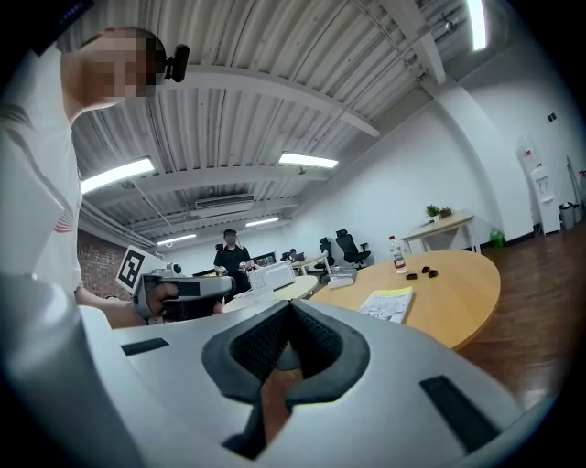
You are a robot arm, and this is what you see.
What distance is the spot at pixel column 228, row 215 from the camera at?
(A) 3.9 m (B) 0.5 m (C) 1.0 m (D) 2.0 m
A

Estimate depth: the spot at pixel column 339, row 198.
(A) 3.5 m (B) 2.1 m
A

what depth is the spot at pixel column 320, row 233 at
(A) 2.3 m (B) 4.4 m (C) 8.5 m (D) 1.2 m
B

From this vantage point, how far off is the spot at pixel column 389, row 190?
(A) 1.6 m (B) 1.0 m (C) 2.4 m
C

